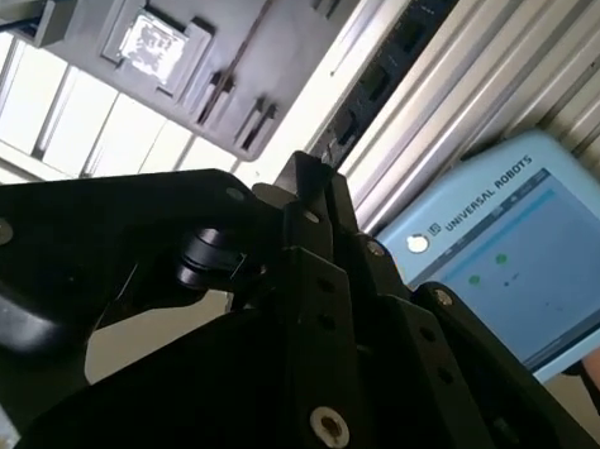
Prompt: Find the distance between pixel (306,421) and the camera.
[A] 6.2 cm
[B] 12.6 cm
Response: [A]

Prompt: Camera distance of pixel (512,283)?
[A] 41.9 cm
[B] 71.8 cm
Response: [A]

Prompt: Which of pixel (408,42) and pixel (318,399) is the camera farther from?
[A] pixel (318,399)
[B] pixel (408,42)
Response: [B]

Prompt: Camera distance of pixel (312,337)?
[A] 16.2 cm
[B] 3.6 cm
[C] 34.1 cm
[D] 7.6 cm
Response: [D]

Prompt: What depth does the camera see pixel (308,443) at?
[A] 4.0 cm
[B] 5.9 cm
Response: [B]

